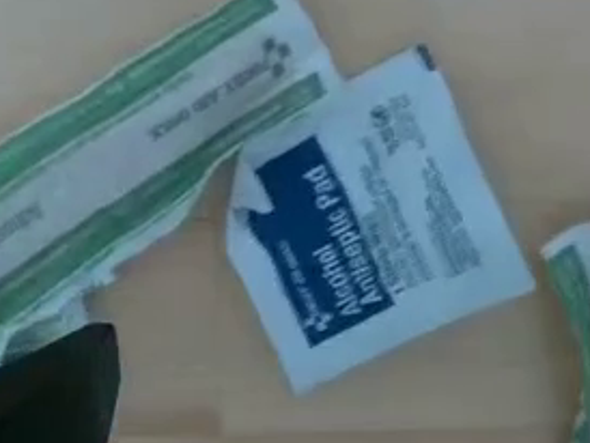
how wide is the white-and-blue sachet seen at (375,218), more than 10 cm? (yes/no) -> No
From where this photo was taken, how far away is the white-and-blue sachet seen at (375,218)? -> 12.7 cm
